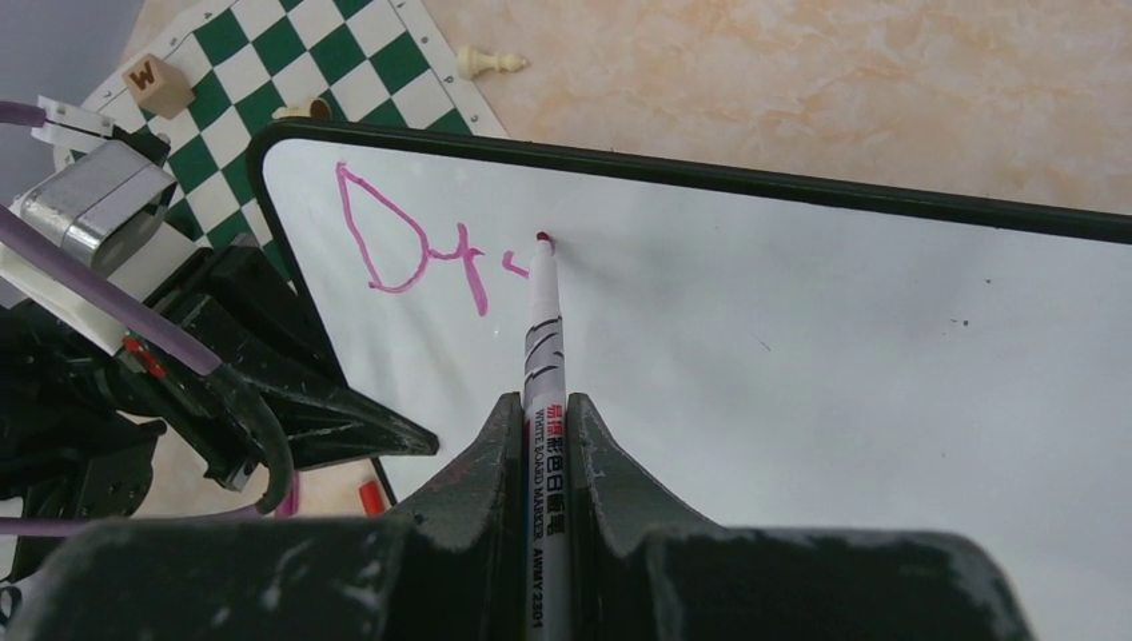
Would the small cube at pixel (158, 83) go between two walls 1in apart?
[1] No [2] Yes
1
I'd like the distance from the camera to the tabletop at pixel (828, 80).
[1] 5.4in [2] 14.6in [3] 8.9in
2
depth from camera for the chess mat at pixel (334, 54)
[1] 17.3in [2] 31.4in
1
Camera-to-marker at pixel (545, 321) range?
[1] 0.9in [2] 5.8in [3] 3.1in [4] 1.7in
2
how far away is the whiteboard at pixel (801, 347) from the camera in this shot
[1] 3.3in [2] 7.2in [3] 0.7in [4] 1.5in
2
